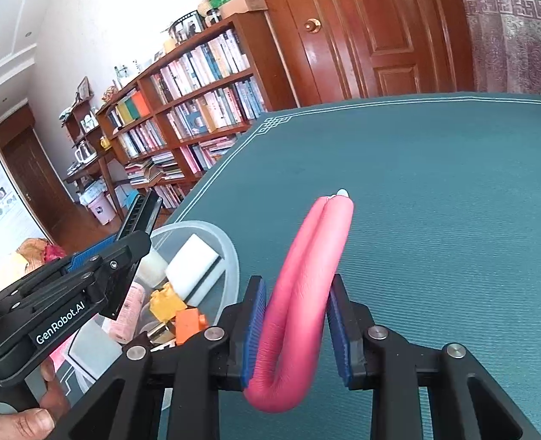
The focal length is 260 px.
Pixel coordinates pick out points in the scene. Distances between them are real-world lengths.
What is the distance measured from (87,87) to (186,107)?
153.6 cm

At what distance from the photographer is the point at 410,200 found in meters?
0.232

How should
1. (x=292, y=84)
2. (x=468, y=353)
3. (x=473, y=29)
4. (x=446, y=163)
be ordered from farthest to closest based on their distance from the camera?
1. (x=292, y=84)
2. (x=473, y=29)
3. (x=446, y=163)
4. (x=468, y=353)

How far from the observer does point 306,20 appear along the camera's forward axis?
89.3 centimetres

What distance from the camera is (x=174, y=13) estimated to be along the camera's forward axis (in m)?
1.093

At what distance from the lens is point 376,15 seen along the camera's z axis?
2.467 feet

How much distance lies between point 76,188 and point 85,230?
0.562m

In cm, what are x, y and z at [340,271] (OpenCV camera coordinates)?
(5.7, 4.3, 20.8)

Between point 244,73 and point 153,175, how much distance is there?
118.5 centimetres

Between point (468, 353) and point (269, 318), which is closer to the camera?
point (468, 353)

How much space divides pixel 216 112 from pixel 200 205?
1.065 metres

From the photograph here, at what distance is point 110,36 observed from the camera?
136.4 cm

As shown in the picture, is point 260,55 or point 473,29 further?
point 260,55

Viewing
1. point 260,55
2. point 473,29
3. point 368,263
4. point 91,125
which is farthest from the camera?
point 91,125

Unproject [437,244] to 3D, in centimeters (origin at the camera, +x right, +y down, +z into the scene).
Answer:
(13.6, 2.1, 18.3)

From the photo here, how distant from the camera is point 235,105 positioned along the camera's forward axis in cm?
121.1

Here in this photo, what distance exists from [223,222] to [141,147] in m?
1.836

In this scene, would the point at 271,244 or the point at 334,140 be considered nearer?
the point at 271,244

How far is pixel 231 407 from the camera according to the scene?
6.01 inches

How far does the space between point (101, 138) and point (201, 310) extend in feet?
9.021

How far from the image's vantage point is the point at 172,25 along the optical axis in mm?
1064

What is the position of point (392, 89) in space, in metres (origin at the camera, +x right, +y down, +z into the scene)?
(0.515, -0.563, 0.942)

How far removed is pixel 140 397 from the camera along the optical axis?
52 mm
